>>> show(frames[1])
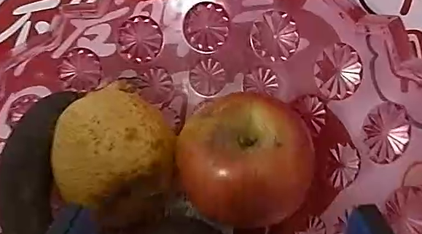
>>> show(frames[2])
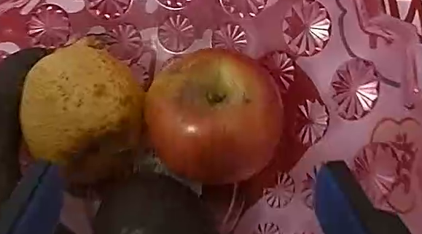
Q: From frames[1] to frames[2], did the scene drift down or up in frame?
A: up
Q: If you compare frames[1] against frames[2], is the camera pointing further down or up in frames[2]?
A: down
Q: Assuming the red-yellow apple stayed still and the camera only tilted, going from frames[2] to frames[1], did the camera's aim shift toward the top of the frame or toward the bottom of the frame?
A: toward the top of the frame
